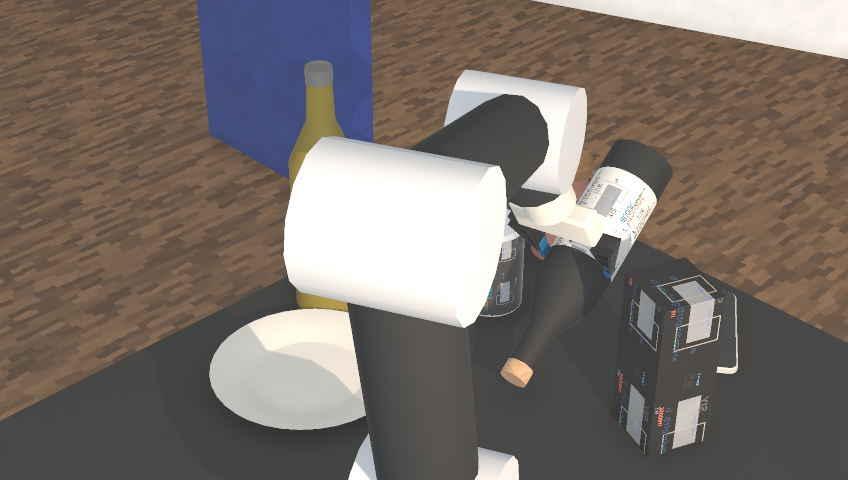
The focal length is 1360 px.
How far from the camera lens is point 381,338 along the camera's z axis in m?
0.897

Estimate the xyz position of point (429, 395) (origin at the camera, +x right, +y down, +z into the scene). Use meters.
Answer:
(0.004, 0.107, 0.936)

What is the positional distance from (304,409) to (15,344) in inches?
62.21

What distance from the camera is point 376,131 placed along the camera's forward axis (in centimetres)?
363.2

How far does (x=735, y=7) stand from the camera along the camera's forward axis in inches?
161.00

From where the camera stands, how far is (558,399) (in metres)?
1.459

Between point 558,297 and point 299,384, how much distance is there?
29.4 centimetres

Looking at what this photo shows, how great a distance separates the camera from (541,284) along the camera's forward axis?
146.4cm

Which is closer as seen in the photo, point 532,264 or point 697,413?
point 697,413

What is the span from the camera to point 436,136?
3.331 ft

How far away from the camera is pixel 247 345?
1.519m

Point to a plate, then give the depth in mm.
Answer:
[291, 371], 1492 mm

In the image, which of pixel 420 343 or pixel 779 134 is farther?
pixel 779 134

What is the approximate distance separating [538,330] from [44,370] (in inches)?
63.02

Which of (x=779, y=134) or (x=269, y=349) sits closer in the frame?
(x=269, y=349)

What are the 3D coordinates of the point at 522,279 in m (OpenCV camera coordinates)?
(0.115, 0.046, 1.587)

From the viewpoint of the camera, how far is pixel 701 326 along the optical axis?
4.305ft

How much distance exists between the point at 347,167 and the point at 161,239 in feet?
7.886
